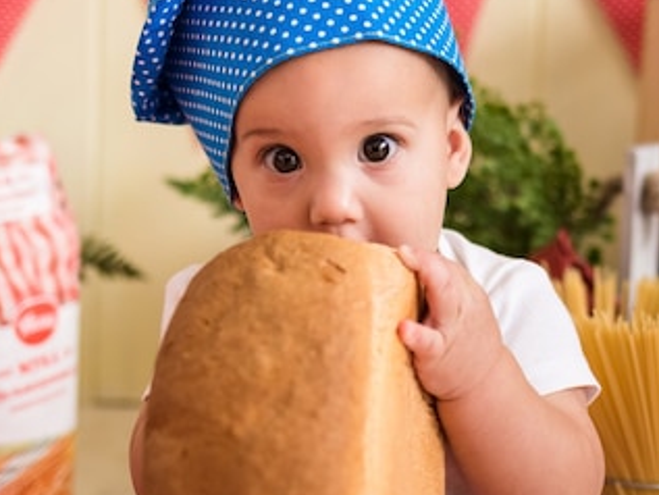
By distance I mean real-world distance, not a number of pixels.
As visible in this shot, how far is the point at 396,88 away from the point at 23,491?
0.68 metres

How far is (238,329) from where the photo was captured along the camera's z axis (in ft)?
2.13

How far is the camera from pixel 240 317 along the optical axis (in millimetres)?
653

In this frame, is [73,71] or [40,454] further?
[73,71]

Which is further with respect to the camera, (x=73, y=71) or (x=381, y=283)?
(x=73, y=71)

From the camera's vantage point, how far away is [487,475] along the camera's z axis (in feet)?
2.58

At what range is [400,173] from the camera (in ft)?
2.77

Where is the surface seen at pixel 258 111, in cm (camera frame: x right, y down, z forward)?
(-5, -9, 85)

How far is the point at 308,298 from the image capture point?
2.14 ft

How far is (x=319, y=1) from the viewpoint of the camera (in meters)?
0.82

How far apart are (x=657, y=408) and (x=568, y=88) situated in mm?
707

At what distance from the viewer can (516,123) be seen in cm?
146

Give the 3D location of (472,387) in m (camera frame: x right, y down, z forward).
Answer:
(0.08, 0.08, 0.74)

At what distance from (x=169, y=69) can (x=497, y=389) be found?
0.38 metres

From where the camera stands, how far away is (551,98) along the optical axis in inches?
65.7

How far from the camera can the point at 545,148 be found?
1.51 m

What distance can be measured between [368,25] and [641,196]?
0.65 meters

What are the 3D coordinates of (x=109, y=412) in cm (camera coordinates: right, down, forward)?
(-31, 23, 180)

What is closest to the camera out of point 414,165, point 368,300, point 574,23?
point 368,300

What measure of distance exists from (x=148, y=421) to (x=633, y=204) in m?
0.83

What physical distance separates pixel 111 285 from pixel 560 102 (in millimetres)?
677

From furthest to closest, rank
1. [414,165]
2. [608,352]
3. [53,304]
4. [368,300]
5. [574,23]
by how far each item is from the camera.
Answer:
[574,23], [53,304], [608,352], [414,165], [368,300]

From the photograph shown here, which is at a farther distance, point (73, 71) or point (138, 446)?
point (73, 71)
